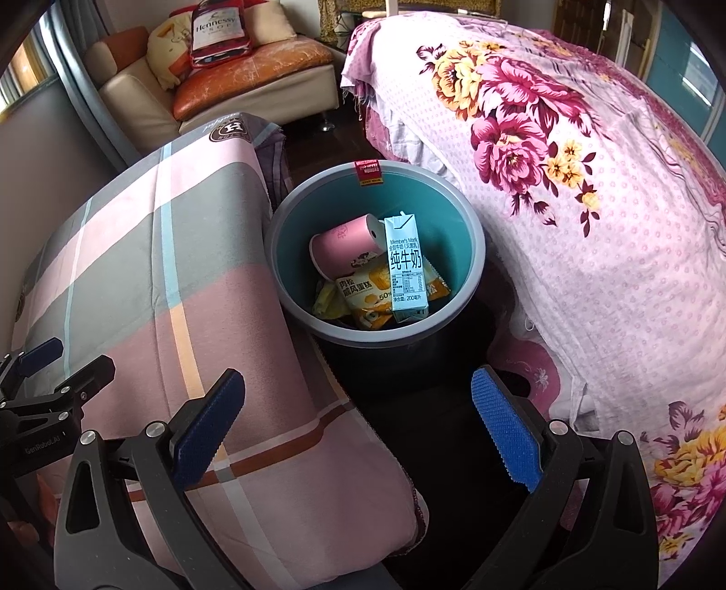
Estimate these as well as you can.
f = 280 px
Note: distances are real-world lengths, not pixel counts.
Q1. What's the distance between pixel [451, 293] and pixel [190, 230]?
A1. About 31.9 cm.

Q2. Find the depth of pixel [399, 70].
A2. About 37.1 cm.

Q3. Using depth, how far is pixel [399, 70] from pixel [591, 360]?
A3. About 52.7 cm.

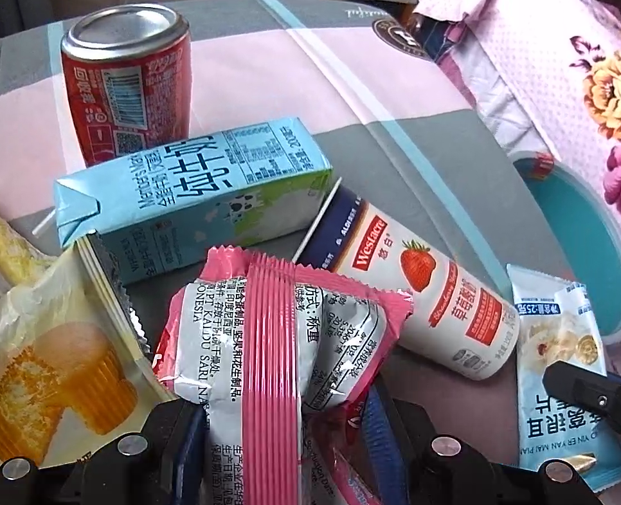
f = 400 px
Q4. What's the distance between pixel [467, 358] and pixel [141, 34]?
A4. About 19.6 cm.

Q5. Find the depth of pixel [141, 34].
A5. About 13.0 cm.

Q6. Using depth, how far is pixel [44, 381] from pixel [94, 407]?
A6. About 2.2 cm.

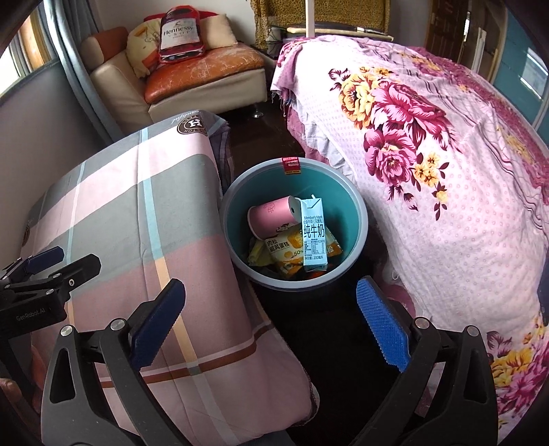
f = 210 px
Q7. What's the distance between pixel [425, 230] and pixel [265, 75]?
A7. About 118.1 cm.

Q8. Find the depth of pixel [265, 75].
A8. About 102.0 cm.

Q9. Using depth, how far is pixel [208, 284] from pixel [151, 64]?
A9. About 135.1 cm.

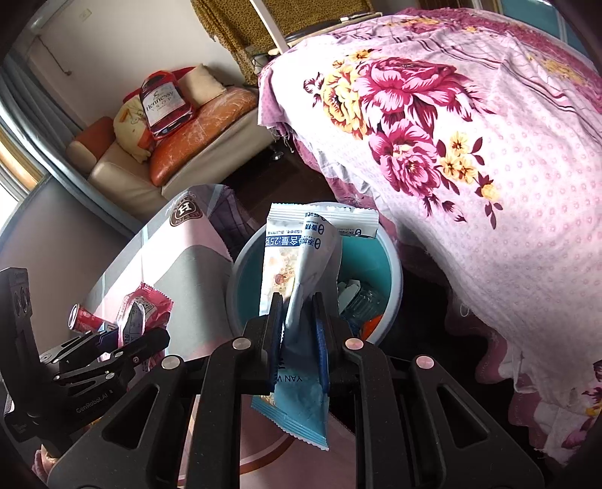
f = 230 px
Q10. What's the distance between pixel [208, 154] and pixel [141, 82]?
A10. About 94.4 cm.

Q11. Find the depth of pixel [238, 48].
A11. About 102.4 cm.

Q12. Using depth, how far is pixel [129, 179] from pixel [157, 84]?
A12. About 63.8 cm.

